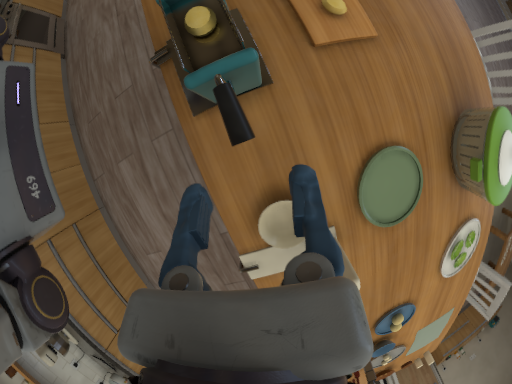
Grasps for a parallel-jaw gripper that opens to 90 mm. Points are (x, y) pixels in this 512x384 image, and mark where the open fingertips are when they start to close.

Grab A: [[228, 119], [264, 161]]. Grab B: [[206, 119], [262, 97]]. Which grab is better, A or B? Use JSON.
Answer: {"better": "B", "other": "finger_hits_object"}

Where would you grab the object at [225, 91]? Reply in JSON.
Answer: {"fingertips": [[214, 118], [252, 101]]}

